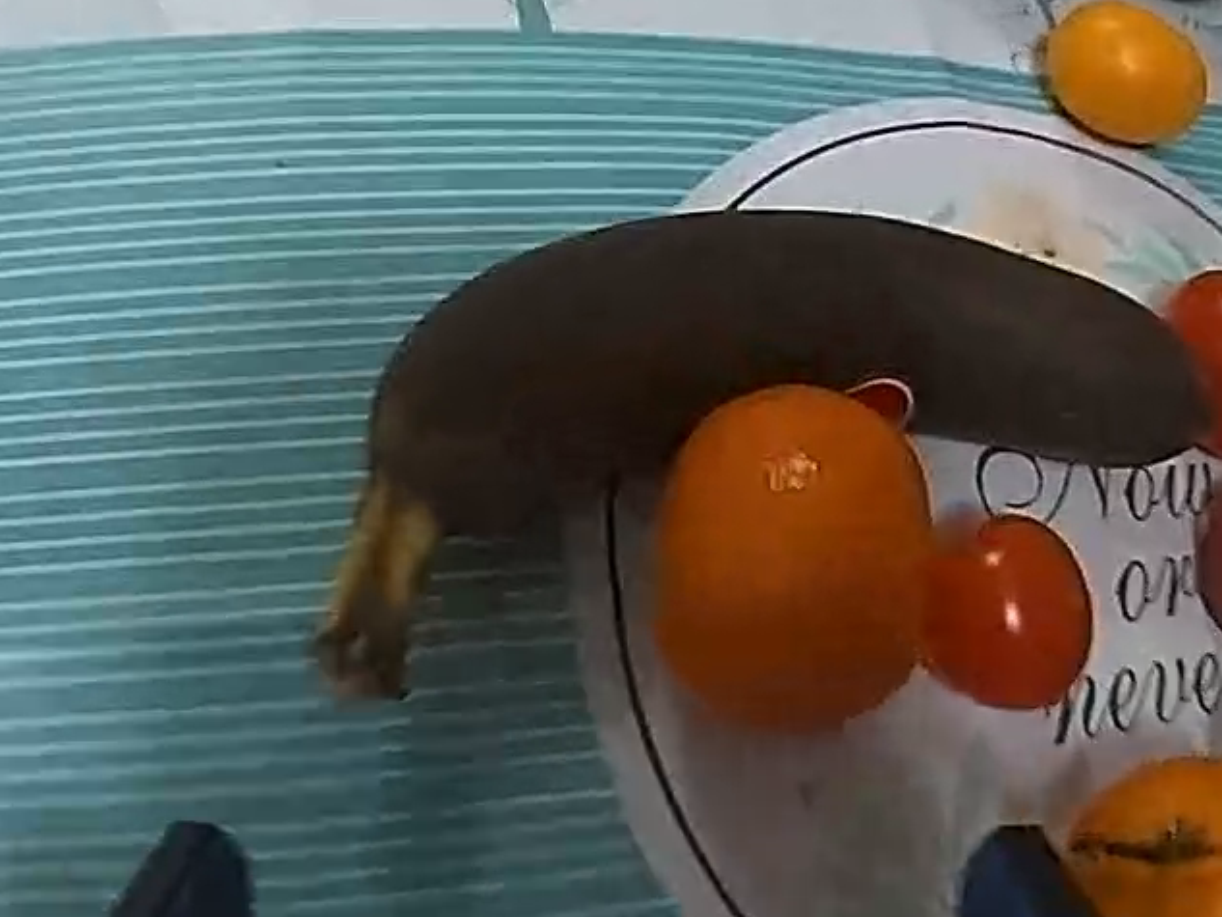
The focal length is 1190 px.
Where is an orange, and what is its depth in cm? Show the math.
Pixel: (794, 506)
Edges: (768, 729), (815, 388)
Apparent size = sqrt((815 - 768)^2 + (729 - 388)^2) = 344 px
True size: about 4.4 cm
Depth = focal length * true size / apparent size = 1190 * 4.4 / 344 = 15.2 cm
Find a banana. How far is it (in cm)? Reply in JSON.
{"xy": [570, 367], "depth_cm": 15.2}
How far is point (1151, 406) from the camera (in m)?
0.180
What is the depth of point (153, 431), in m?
0.168
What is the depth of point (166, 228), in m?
0.179
